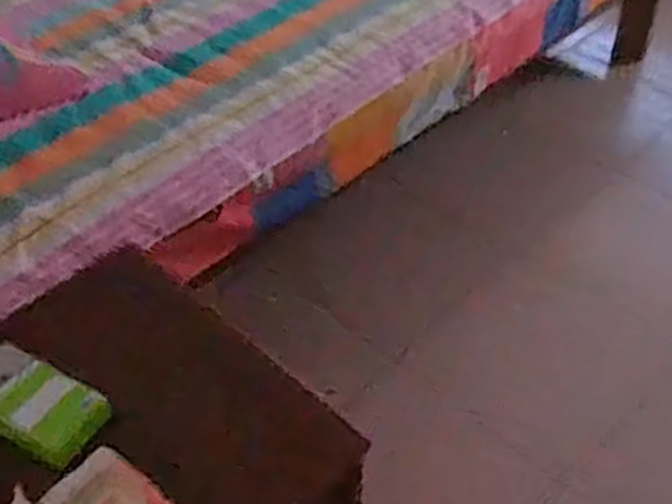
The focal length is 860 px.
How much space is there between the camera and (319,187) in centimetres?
148.5

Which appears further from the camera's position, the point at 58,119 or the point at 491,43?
the point at 491,43

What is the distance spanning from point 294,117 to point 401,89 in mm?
216

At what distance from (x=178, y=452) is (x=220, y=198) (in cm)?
39.1

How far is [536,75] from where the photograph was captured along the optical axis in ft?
7.977

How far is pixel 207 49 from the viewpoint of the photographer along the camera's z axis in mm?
1608

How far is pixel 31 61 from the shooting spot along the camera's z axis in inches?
58.69

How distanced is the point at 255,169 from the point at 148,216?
0.628 feet

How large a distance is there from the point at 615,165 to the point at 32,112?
1.658 m

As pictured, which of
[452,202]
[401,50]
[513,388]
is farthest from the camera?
[452,202]

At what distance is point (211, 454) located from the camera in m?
1.175

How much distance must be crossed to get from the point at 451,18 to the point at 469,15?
0.038 m

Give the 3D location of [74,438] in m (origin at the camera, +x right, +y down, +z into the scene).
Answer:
(-0.300, 0.214, 0.974)

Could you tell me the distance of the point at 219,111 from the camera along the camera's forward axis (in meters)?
1.435

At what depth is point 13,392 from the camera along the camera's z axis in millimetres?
1000

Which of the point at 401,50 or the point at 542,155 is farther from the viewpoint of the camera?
the point at 542,155

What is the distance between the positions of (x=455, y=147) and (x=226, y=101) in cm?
111.6

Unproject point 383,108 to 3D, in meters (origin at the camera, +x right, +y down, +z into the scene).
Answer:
(0.083, -0.254, 1.516)

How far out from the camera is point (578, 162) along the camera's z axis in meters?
2.460

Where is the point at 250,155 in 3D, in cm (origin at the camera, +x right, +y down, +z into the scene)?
(-13.8, -15.4, 136.9)

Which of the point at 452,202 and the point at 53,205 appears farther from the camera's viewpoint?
the point at 452,202

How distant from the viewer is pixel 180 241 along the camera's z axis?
1.278m

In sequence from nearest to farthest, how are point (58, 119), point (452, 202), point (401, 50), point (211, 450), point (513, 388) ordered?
point (211, 450)
point (58, 119)
point (401, 50)
point (513, 388)
point (452, 202)
